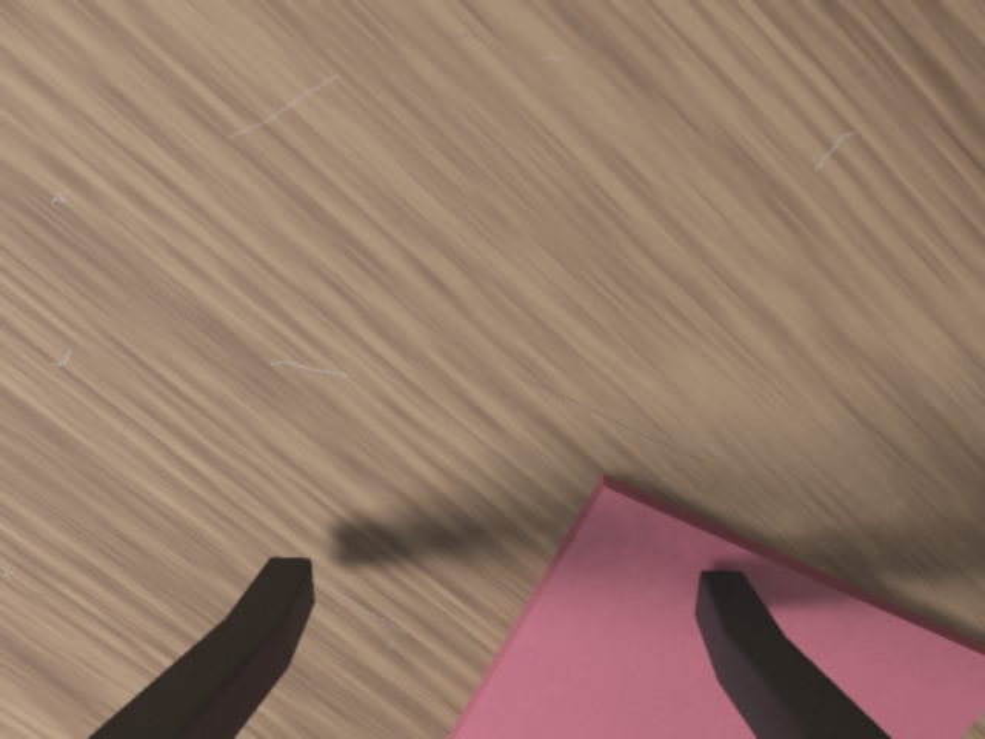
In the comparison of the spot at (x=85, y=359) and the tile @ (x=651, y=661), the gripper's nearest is the tile @ (x=651, y=661).
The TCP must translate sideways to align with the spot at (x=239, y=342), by 4.7 cm left.
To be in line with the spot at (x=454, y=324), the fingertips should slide 0.9 cm left.
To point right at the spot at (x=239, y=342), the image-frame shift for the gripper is up.
